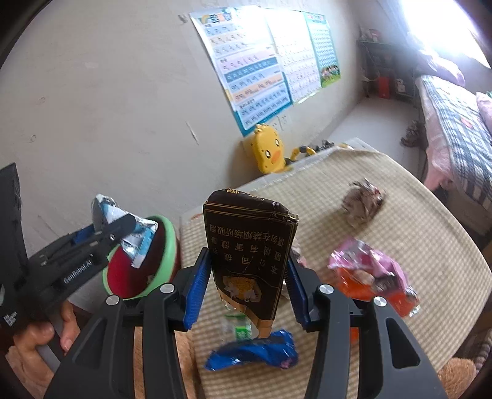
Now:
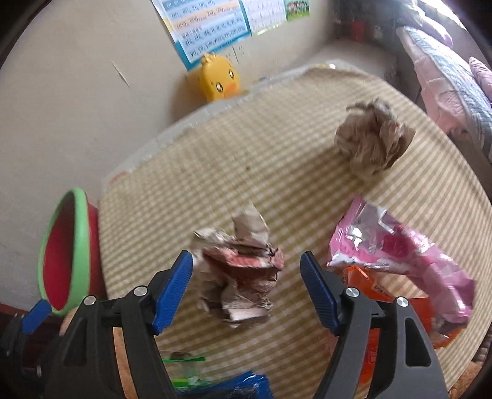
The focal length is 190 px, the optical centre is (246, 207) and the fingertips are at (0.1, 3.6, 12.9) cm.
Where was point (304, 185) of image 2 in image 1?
[321, 230]
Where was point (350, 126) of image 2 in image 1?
[349, 197]
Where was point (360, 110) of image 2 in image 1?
[354, 187]
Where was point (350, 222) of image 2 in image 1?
[343, 249]
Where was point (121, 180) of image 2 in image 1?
[201, 218]
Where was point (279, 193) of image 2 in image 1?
[307, 234]
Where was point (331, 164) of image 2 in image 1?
[337, 219]
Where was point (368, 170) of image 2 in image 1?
[357, 221]
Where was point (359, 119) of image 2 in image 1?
[354, 192]
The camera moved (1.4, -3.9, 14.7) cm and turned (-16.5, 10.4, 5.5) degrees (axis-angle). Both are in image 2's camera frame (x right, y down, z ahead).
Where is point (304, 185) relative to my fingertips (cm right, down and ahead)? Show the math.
In image 1: (321, 230)
Lens distortion: too large to triangulate
Depth ≈ 17.4 cm
Right of the camera ≈ 5.5 cm
Down from the camera ≈ -2.1 cm
From the fingertips = (right, down, depth) - fingertips = (5.5, -2.1, 17.4) - (0.1, 3.6, 12.9) = (5.4, -5.7, 4.5) cm
Between the fingers? no
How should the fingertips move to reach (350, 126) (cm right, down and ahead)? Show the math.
In image 1: (349, 197)
Lens distortion: significant, but it mostly cancels in the depth
With the camera's turn undone = (349, 197) rotated by (16.5, -10.4, -5.5) degrees = (309, 134)
Shift in x = 309 - 350 = -41 px
Pixels from centre = 309 - 246 = 63 px
Depth = (focal length * move right - pixels from centre * move ahead) / shift = (190 * 1.4 - 63 * 14.7) / (-41) = (266 - 926.1) / (-41) = -660.1 / (-41) = 16.1 cm
Right of the camera ≈ 10.8 cm
Down from the camera ≈ -8.3 cm
From the fingertips = (right, down, depth) - fingertips = (10.8, -8.3, 16.1) - (0.1, 3.6, 12.9) = (10.7, -11.9, 3.2) cm
Between the fingers? no
